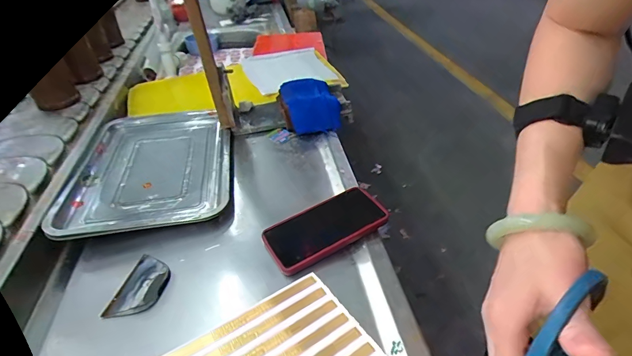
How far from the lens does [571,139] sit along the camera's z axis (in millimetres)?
305

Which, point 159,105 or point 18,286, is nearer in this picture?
point 18,286

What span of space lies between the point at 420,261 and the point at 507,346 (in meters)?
1.140

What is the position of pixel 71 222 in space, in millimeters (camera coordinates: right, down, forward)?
(-354, 64, 510)

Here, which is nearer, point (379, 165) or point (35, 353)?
point (35, 353)

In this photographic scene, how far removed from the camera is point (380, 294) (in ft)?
1.435

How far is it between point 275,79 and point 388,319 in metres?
0.890

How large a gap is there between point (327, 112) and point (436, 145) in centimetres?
162.0

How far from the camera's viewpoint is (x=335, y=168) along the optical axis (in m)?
0.617

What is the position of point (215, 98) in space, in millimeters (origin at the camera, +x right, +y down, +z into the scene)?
(-188, -149, 658)

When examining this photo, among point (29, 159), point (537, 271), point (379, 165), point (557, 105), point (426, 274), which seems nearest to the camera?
point (537, 271)

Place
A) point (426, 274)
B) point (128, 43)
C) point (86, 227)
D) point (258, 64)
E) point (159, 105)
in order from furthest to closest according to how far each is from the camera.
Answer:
point (426, 274) > point (128, 43) > point (258, 64) > point (159, 105) > point (86, 227)

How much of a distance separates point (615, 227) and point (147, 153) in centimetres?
73.1

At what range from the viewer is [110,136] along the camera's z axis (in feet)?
2.355

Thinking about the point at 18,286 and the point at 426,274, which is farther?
the point at 426,274

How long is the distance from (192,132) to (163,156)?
0.093 meters

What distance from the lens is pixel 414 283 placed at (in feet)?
4.154

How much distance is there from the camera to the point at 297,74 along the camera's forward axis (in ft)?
3.947

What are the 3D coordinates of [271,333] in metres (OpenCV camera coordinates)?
(-0.033, 0.116, 0.263)

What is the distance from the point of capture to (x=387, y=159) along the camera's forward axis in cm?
185.5

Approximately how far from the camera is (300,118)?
69.7cm

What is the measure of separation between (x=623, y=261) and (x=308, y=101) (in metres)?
0.546

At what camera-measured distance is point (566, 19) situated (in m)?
0.308
